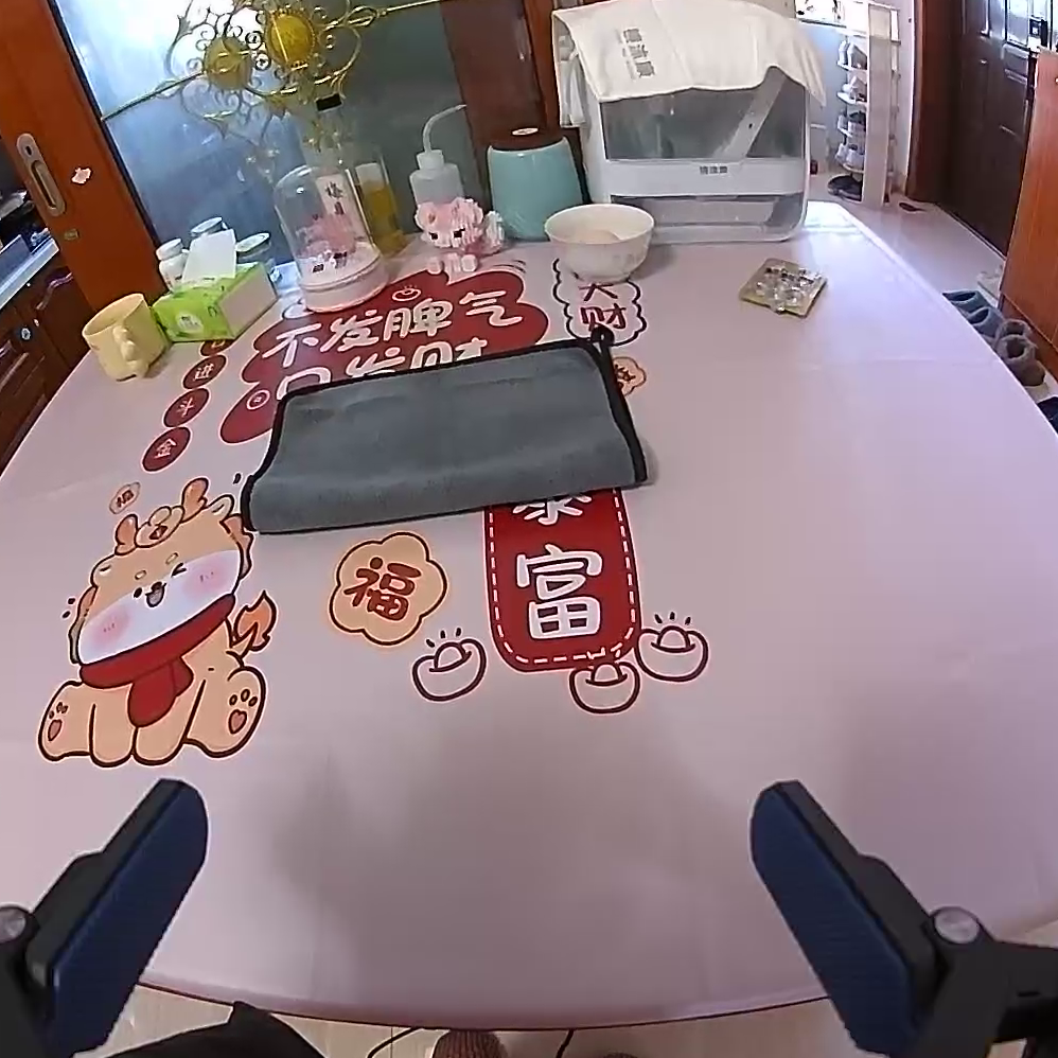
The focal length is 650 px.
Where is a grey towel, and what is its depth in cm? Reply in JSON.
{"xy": [538, 423], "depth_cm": 48.7}
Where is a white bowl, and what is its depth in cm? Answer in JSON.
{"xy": [602, 242], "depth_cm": 61.1}
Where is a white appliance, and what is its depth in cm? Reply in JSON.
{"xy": [690, 98], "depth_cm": 50.7}
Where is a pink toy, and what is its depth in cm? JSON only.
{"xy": [455, 227], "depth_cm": 65.7}
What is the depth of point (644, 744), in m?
0.339
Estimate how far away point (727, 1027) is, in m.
0.779
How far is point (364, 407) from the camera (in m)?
0.545
